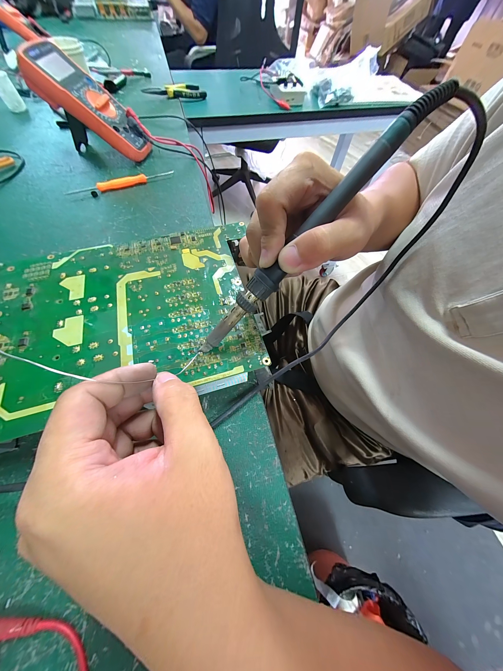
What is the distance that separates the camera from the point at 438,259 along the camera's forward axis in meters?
0.199

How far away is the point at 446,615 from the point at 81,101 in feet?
5.105

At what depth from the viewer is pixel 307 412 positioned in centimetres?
38.8

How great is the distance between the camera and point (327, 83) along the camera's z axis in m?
0.586

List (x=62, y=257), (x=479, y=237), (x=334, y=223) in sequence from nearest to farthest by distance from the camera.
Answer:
(x=334, y=223), (x=479, y=237), (x=62, y=257)

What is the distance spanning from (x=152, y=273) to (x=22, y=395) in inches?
6.01

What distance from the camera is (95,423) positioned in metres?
0.096

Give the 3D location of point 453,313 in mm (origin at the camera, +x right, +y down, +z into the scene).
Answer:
(179, -20, 188)

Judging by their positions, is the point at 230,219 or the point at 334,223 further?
the point at 230,219

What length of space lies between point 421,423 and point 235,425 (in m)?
0.184

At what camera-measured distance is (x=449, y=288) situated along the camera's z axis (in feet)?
0.629

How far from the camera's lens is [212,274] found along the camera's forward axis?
23.8cm

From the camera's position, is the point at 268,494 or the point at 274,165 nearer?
the point at 268,494

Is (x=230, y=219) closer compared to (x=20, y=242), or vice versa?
(x=20, y=242)

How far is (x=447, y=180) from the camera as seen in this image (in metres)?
0.203

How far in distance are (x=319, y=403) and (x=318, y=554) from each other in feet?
2.234

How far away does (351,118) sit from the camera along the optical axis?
621 mm

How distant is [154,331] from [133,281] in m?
0.069

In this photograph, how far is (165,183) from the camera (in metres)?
0.374

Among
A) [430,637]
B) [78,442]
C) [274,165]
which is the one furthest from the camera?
[274,165]

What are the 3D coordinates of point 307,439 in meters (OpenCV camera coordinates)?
(0.099, 0.183, 0.373)

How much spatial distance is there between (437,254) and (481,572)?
118.8 cm

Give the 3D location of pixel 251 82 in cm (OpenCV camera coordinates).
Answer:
(0.0, -72.6, 60.8)
